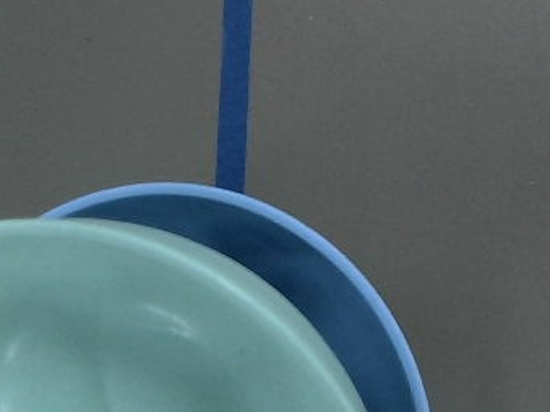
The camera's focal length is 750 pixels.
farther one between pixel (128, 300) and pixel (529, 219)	Pixel (529, 219).
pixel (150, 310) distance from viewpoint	19.7 cm.
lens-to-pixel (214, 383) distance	20.0 cm.
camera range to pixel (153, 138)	25.6 cm.
